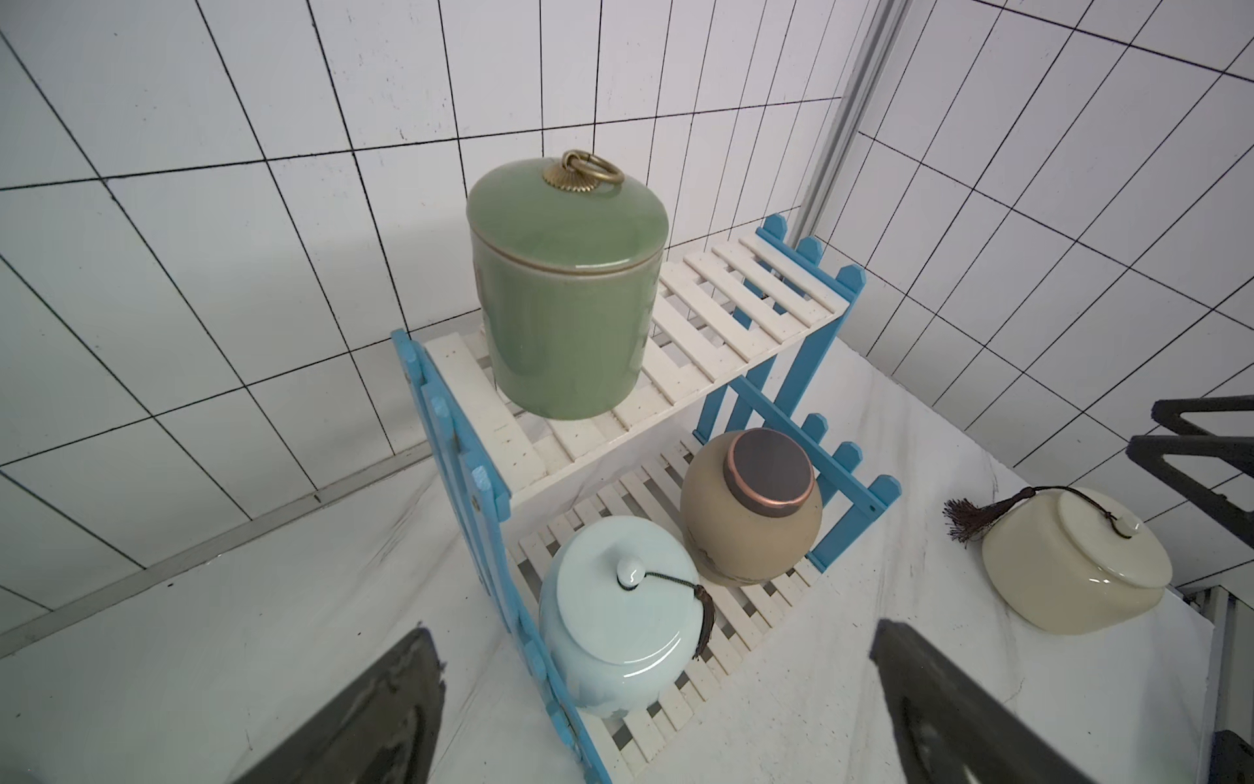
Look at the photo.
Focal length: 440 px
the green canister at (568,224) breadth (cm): 7.3
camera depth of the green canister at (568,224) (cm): 15.8
